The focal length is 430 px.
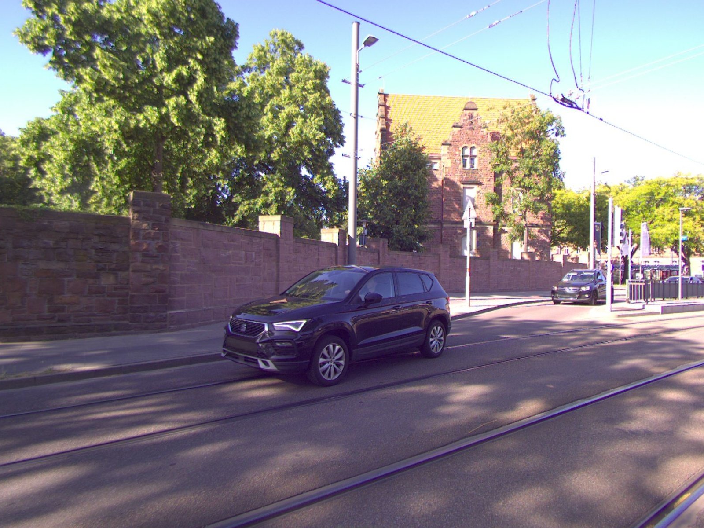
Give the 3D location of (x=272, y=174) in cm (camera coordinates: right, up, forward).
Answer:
(-596, 646, 3251)

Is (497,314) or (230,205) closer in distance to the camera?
(497,314)

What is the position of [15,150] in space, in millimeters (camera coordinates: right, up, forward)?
(-12693, 4109, 16620)

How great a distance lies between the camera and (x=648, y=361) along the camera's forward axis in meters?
7.11

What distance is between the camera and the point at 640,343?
887 cm

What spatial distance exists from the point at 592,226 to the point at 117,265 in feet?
144

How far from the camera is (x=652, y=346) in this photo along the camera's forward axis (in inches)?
340

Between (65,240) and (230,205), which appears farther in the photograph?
(230,205)

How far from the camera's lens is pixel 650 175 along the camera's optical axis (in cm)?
4895

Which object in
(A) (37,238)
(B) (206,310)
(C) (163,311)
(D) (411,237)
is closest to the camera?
(A) (37,238)

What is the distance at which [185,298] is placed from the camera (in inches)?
376

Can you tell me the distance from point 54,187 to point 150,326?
351 inches

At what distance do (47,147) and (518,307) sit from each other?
17598 mm

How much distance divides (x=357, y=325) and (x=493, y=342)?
387 cm

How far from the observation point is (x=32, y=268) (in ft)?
26.2

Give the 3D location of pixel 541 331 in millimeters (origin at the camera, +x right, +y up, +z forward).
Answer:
(4698, -1598, 10628)

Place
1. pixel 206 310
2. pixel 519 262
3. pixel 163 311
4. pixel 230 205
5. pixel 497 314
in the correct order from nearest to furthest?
pixel 163 311, pixel 206 310, pixel 497 314, pixel 519 262, pixel 230 205

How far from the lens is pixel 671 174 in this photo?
51079mm

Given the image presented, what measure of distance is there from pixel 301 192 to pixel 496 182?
2162 cm

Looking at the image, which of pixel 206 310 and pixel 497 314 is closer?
pixel 206 310

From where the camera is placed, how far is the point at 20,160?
16.7 m

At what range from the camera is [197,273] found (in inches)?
391

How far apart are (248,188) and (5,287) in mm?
26640
